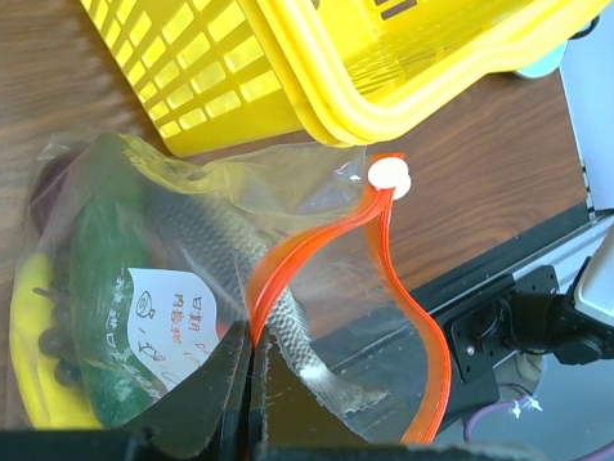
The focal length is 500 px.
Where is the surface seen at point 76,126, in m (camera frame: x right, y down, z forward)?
(-0.163, -0.073, 0.350)

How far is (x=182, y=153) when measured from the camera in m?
0.368

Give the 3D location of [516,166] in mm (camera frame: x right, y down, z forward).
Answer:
(256, -78, 627)

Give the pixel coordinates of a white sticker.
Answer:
[170, 314]

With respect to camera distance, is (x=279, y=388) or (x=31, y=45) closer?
(x=279, y=388)

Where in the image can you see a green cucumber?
(102,276)

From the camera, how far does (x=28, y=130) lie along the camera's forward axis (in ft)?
1.091

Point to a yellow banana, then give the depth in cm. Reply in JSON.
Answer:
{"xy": [26, 331], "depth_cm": 28.0}

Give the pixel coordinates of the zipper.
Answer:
(420, 326)

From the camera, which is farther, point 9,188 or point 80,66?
point 80,66

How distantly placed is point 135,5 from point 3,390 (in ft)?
0.832

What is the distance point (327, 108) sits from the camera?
180mm

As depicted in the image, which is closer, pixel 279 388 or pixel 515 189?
pixel 279 388

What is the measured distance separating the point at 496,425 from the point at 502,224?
231 mm

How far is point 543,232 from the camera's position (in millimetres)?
652

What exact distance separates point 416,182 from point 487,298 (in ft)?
0.519

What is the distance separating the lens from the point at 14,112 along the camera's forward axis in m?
0.329

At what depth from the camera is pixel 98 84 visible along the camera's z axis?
361 millimetres

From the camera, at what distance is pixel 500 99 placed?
2.021ft

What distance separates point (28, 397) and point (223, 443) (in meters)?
0.268

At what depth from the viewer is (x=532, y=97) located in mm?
653
